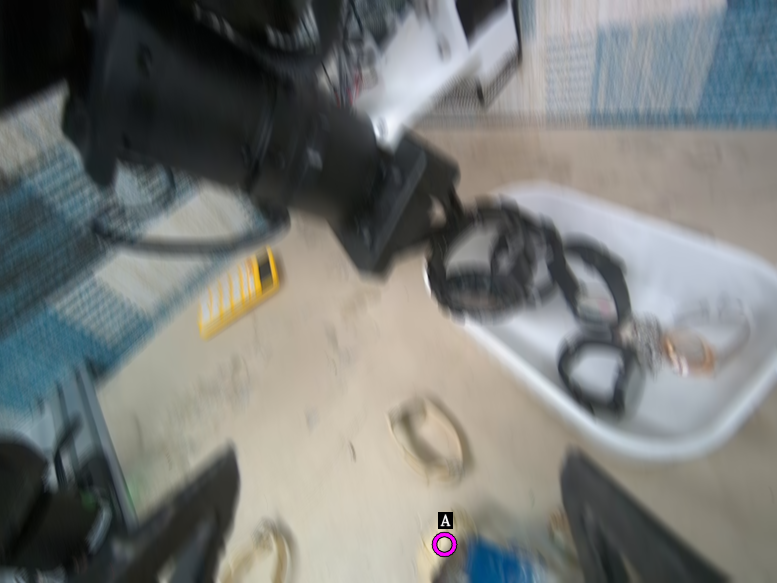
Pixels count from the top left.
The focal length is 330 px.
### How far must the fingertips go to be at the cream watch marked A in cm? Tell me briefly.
Around 14.5 cm, I'd say.

